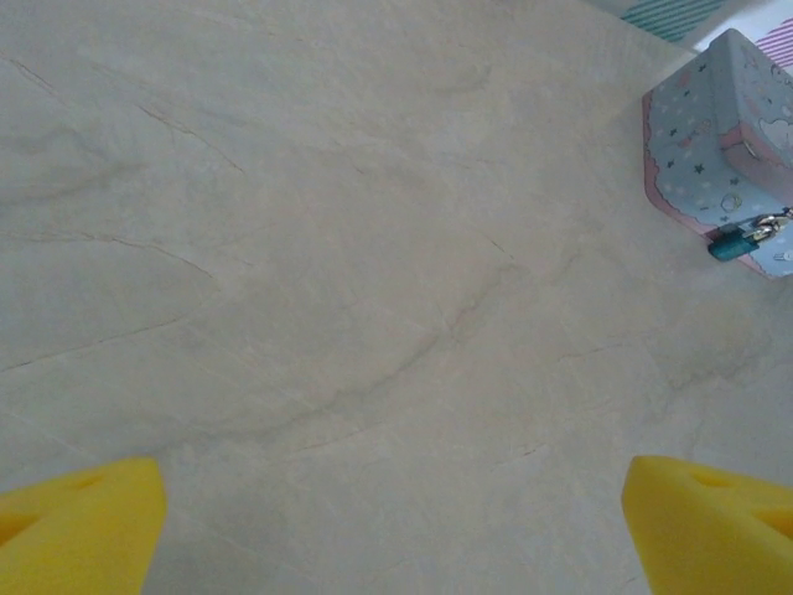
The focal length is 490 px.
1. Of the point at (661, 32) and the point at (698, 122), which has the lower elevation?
the point at (661, 32)
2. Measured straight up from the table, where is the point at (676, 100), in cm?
3.2 cm
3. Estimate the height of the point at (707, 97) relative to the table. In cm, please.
5.5 cm
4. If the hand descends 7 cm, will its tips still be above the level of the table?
yes
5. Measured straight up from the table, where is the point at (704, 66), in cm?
5.6 cm
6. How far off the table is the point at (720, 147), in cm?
5.8 cm
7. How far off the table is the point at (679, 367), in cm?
0.0 cm
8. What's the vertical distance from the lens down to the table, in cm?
20.1 cm
